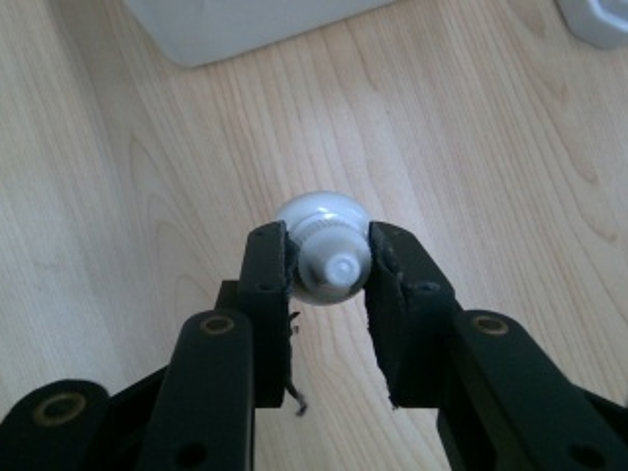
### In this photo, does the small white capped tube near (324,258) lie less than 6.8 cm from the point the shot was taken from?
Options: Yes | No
No

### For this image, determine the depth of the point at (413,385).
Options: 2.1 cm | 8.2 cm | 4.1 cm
8.2 cm

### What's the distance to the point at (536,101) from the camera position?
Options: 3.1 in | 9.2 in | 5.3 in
9.2 in

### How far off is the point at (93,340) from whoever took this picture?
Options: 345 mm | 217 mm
217 mm

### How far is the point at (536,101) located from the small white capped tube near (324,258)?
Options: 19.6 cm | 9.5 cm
19.6 cm

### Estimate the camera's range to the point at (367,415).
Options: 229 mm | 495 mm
229 mm

